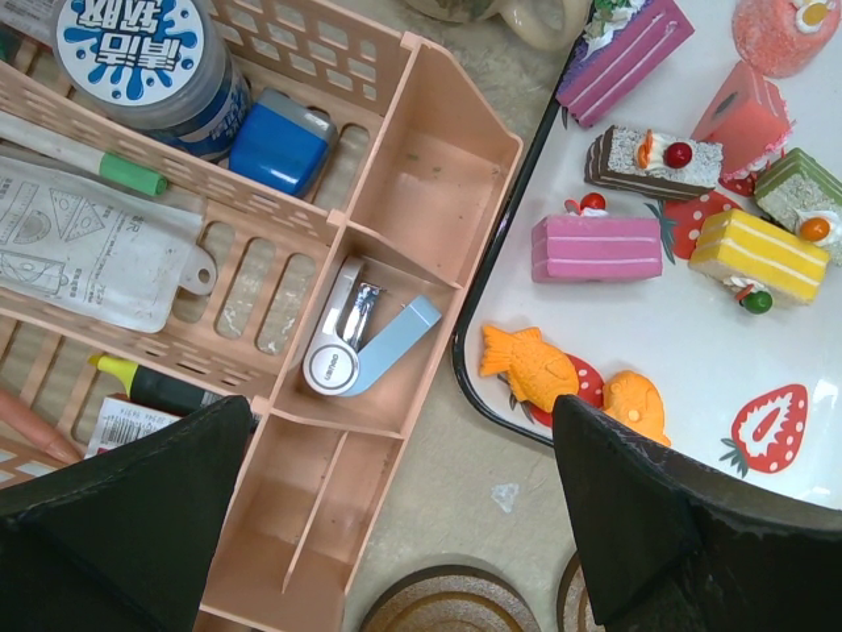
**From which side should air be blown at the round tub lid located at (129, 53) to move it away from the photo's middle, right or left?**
right

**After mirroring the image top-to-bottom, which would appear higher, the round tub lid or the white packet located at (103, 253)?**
the white packet

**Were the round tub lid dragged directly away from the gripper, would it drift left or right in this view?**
left

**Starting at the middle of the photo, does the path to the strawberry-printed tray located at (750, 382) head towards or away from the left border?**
away from

